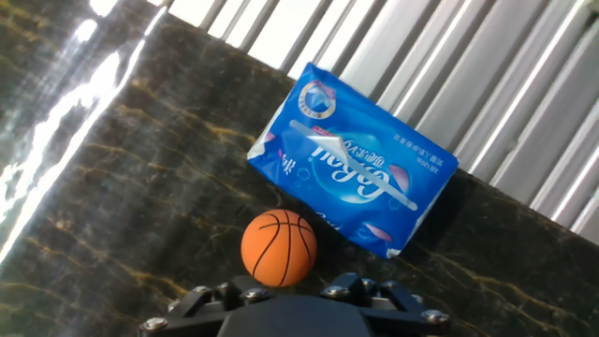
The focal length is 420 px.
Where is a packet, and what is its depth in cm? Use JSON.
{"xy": [354, 172], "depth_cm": 31.0}
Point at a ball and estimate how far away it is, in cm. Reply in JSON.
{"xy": [279, 247], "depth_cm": 31.2}
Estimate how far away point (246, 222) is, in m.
0.37
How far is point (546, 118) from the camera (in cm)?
36.1
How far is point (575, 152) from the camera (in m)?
0.36
